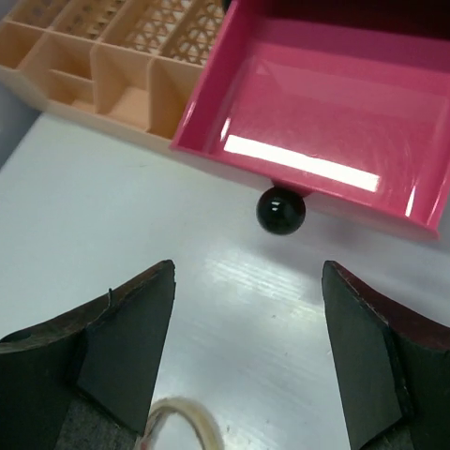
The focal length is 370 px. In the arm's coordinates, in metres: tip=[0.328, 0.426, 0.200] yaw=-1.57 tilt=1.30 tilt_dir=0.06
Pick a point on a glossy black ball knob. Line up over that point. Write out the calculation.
Glossy black ball knob: at (280, 208)
Spot straight below the gripper: (304, 331)
Gap right in the picture ≈ 0.005 m (as if seen from straight overhead; perspective puts the point's pixel left of the landing spot)
Gap up in the picture ≈ 0.053 m
Picture right, in the arm's axes = (cos(yaw), sin(yaw)) = (cos(-1.57), sin(-1.57)) = (0.001, -1.000)
Picture up, in the arm's axes = (-sin(yaw), cos(yaw)) = (1.000, 0.001)
Move = gap right × picture right + gap up × picture up = 0.005 × (0.001, -1.000) + 0.053 × (1.000, 0.001) = (0.053, -0.005) m
Target = tip + move = (0.328, 0.426) + (0.053, -0.005) = (0.381, 0.421) m
Distance to move = √(0.053² + (-0.005)²) = 0.053 m
Already lined up (within 0.02 m)? 0.053 ≥ 0.02, so no
